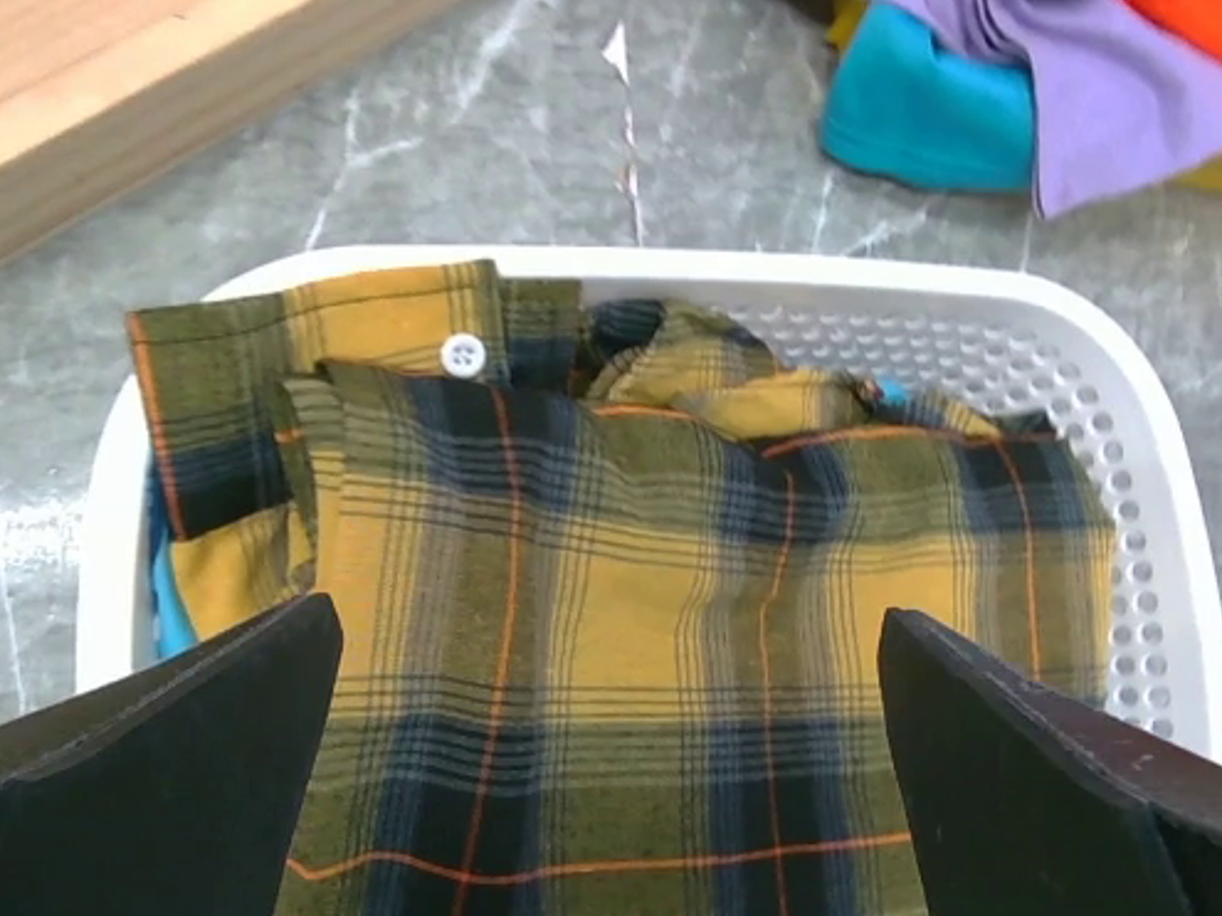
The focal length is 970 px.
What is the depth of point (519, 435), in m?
0.258
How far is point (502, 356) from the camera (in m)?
0.277
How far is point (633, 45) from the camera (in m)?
0.400
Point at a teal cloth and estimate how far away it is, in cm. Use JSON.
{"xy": [931, 119], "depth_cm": 38.4}
